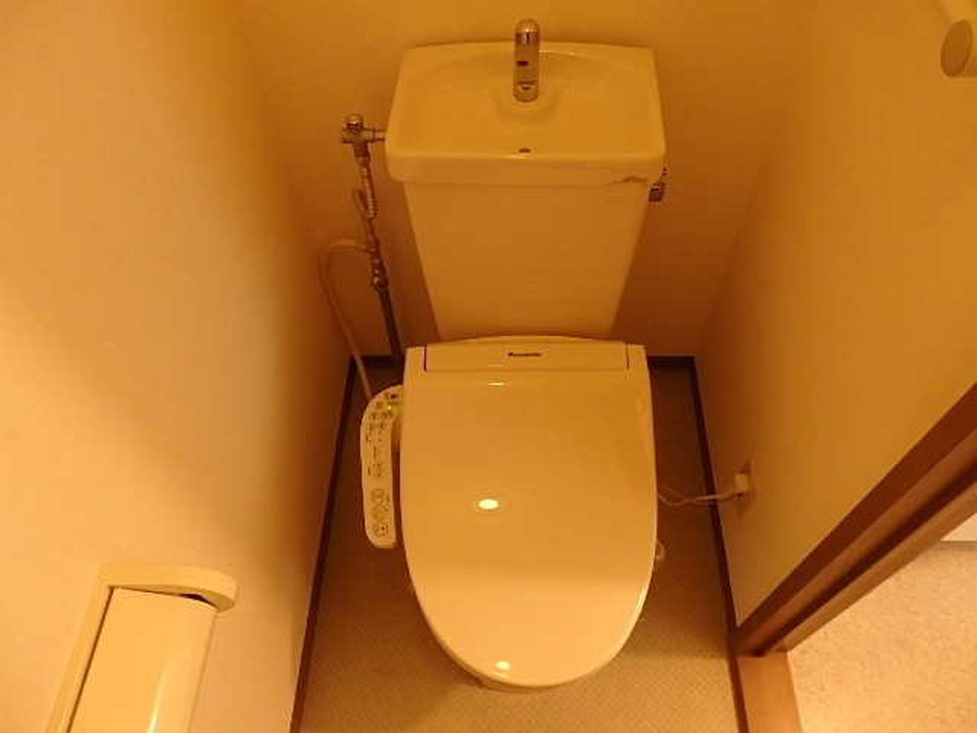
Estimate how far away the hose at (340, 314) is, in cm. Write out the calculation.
Edges: (358, 241), (366, 401)
Physical span ≈ 29.5 cm
Span in the image = √((366 - 358)² + (401 - 241)²) = 160 px
Focal length ≈ 710 px
Depth = focal length × physical span / span in the image = 710 × 29.5 / 160 = 130.9 cm
